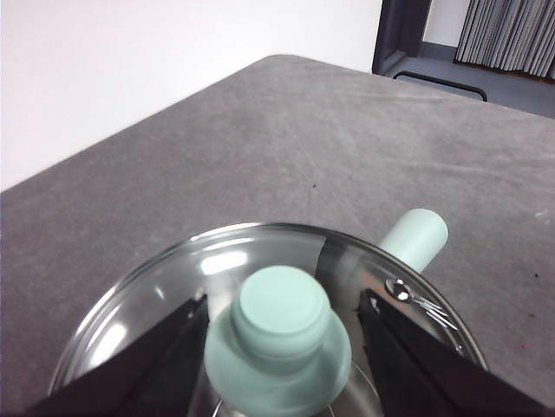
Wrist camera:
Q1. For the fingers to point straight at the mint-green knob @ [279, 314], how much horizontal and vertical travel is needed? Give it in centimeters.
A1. 0.2 centimetres left; 0.0 centimetres down

